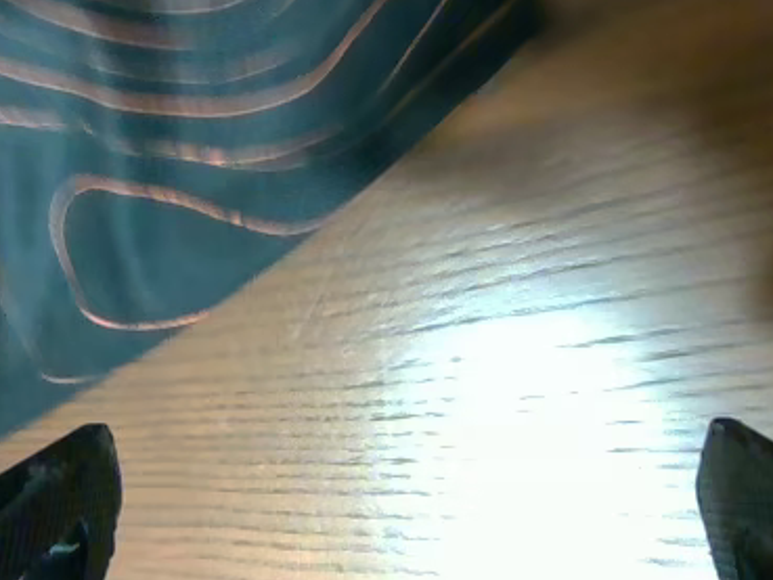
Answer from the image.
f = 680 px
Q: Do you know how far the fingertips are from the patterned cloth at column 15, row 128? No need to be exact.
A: I'd put it at 15 centimetres.
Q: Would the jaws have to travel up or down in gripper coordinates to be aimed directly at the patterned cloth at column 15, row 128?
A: Move the gripper up.
